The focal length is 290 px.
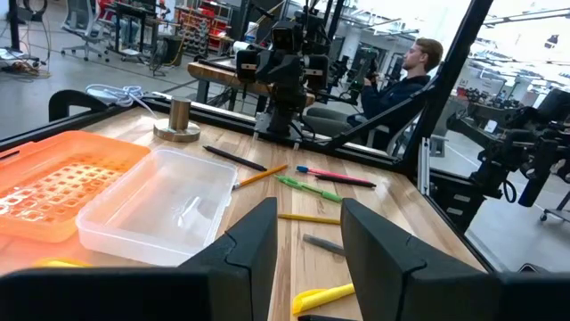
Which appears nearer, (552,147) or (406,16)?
(552,147)

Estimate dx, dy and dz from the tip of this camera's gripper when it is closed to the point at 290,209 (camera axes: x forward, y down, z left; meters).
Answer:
(0.356, 0.056, 0.004)

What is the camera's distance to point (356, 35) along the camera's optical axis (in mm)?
3986

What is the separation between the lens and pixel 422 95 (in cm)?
70.4

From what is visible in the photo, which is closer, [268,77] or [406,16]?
[268,77]

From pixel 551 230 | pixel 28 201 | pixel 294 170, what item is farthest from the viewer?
pixel 551 230

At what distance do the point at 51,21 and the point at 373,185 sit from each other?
19.928ft

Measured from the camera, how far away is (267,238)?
0.079 m

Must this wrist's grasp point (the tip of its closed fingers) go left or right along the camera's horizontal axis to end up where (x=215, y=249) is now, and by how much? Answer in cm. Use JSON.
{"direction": "left", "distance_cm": 2.7}

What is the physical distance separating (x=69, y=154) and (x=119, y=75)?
4.327m

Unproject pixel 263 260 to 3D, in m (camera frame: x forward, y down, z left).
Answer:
(0.075, 0.026, 0.006)

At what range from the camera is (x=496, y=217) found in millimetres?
3192

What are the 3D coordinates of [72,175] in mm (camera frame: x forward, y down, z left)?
(397, 17, 297)

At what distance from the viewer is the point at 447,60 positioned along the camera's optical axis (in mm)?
672

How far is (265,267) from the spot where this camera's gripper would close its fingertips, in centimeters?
3.6

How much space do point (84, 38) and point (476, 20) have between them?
5.701m

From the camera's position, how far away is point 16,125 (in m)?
2.257

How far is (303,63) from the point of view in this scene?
0.561m

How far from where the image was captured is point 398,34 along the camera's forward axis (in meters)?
3.910

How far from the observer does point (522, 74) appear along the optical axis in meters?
3.154

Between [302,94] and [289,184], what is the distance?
0.252 metres

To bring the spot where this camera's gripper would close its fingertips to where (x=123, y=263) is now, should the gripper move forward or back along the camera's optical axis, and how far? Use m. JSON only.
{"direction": "forward", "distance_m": 0.175}

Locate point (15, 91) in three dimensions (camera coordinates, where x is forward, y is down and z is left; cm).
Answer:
(283.5, -71.1, 269.1)

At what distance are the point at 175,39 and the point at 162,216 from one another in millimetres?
5067

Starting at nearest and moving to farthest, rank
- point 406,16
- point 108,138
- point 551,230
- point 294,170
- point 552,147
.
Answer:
point 108,138 → point 294,170 → point 552,147 → point 551,230 → point 406,16

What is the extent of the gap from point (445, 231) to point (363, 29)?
4013 millimetres

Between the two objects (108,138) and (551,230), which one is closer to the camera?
(108,138)
